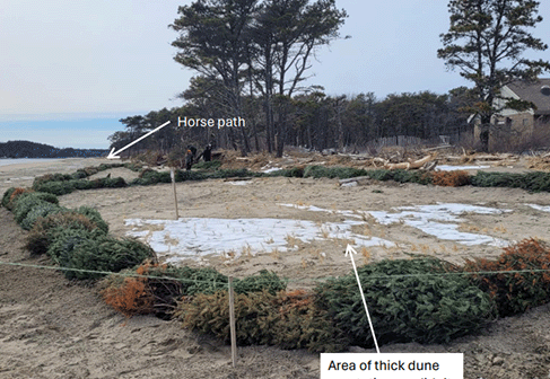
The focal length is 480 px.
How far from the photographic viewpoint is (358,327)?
13.5 feet

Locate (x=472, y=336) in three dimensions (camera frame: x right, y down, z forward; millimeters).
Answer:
(1721, 1281, 4176)

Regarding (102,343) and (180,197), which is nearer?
(102,343)

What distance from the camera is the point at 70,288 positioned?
21.4ft

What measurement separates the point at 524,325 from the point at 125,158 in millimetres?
58654

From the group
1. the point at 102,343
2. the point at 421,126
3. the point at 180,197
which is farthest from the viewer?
the point at 421,126

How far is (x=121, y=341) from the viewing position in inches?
186

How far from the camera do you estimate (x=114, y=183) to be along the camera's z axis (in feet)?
69.0

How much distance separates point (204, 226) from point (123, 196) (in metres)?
8.11

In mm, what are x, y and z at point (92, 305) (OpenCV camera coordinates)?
(-2135, 1350, 5808)

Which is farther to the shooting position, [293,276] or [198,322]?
[293,276]

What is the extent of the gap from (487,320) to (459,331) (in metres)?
0.47

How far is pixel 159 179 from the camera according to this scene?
870 inches

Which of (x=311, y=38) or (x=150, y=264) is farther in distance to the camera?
(x=311, y=38)

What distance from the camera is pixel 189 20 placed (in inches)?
1370

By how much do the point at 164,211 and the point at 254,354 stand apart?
9.29 m

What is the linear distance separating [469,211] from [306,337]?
28.0 feet

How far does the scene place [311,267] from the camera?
261 inches

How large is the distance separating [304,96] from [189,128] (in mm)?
20273

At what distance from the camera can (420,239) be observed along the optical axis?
855 cm

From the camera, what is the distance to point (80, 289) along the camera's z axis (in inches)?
253

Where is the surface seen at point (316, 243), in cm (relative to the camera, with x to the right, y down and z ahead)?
(72, 92, 829)

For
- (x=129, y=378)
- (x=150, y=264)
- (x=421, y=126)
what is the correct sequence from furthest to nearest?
(x=421, y=126), (x=150, y=264), (x=129, y=378)
